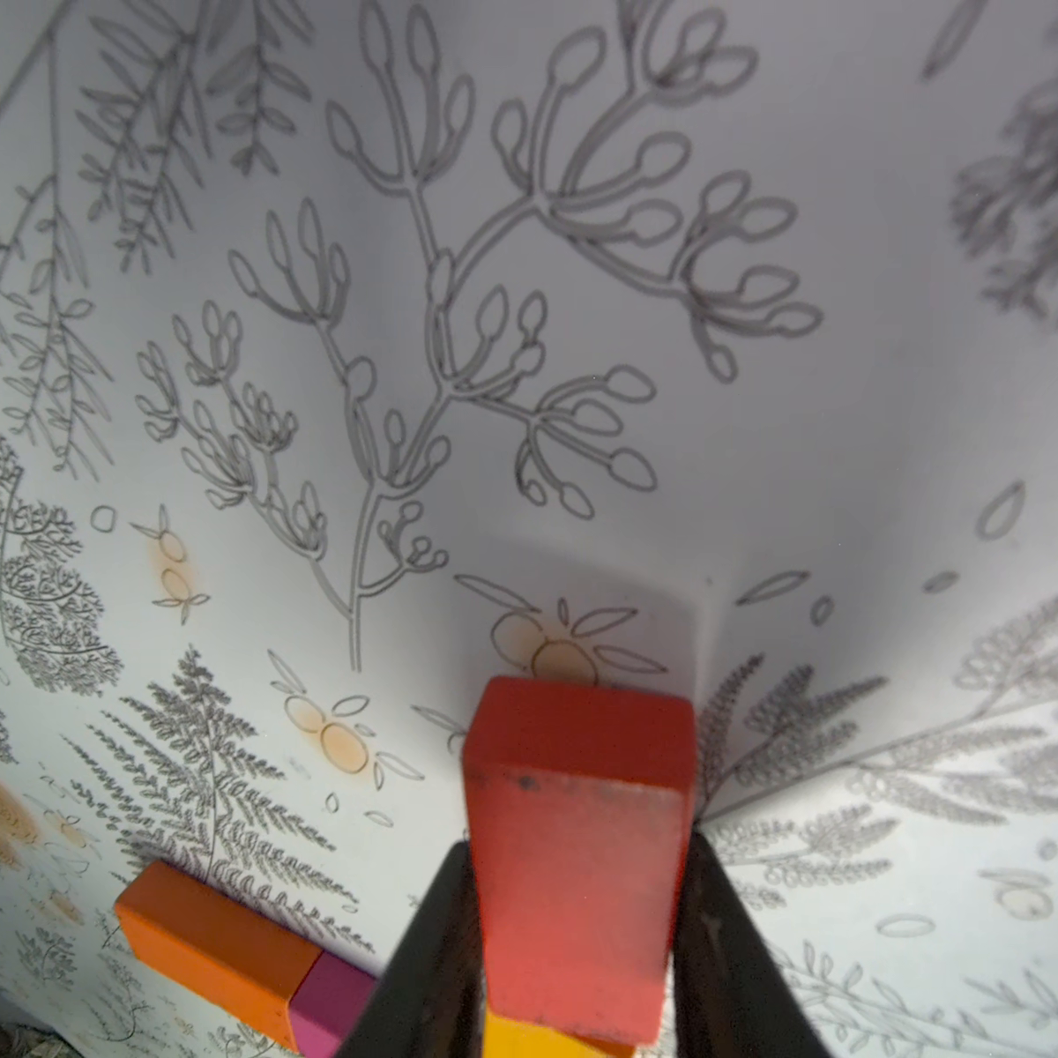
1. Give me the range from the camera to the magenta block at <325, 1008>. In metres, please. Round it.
0.15 m
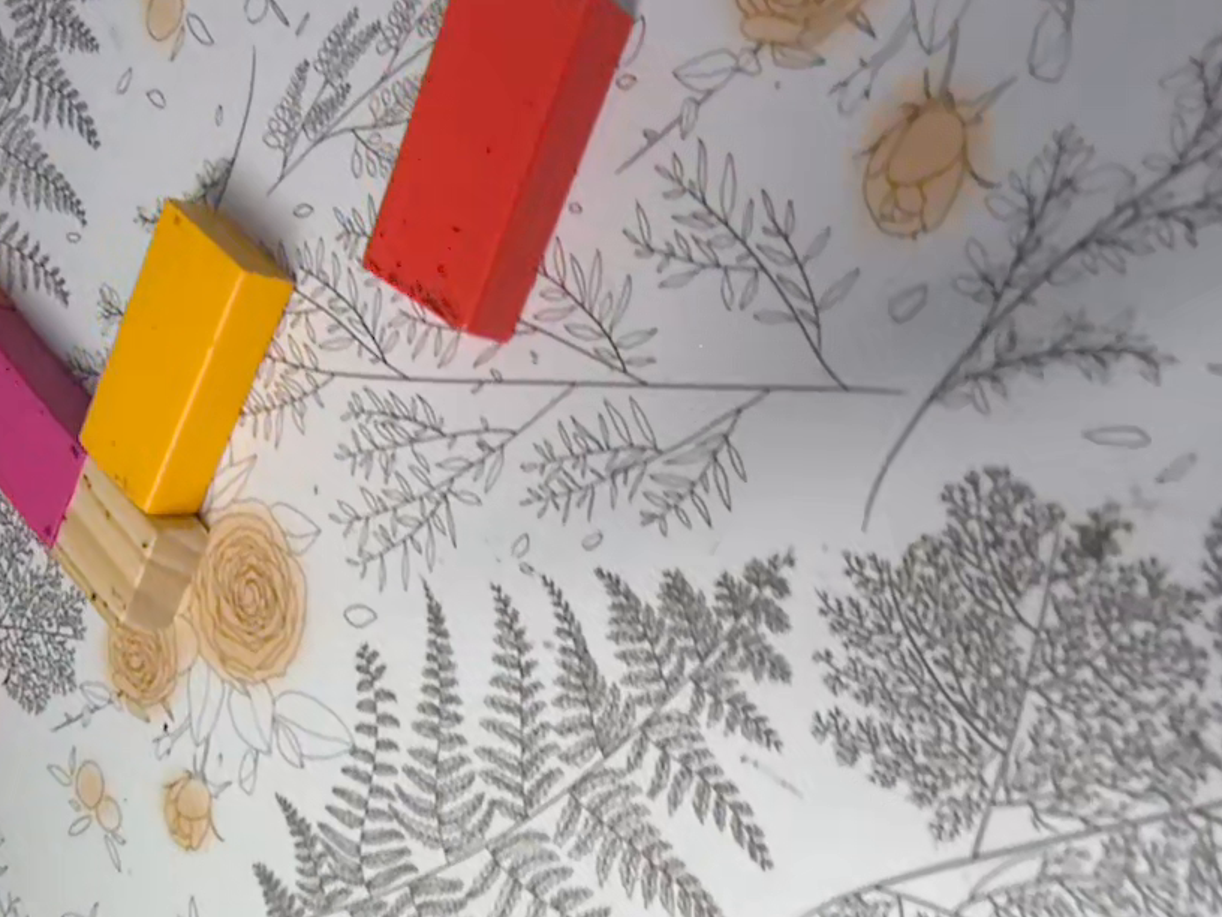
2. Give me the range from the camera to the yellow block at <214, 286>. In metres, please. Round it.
0.22 m
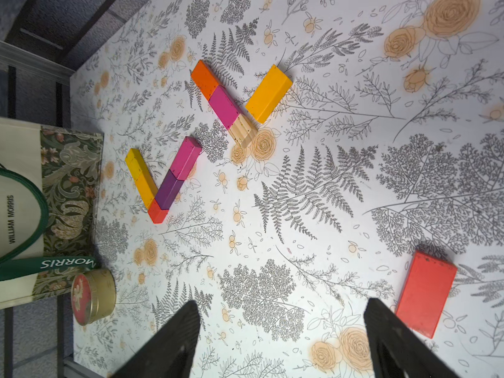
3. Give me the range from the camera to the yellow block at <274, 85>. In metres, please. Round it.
0.26 m
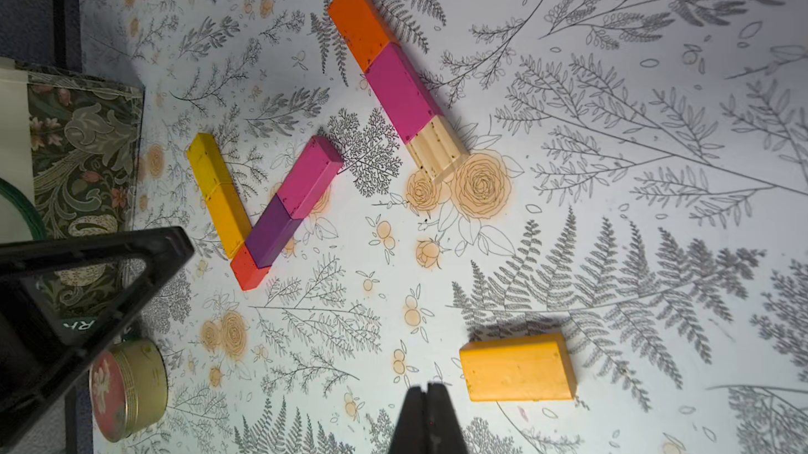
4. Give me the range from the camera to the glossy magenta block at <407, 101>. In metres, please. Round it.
0.24 m
